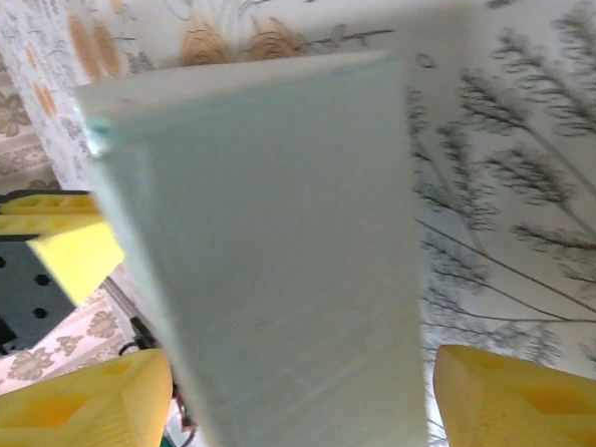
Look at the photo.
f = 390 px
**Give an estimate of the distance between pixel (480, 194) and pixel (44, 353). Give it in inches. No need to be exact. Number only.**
33

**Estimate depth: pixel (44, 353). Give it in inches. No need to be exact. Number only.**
28

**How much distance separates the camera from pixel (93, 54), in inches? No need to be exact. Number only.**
9

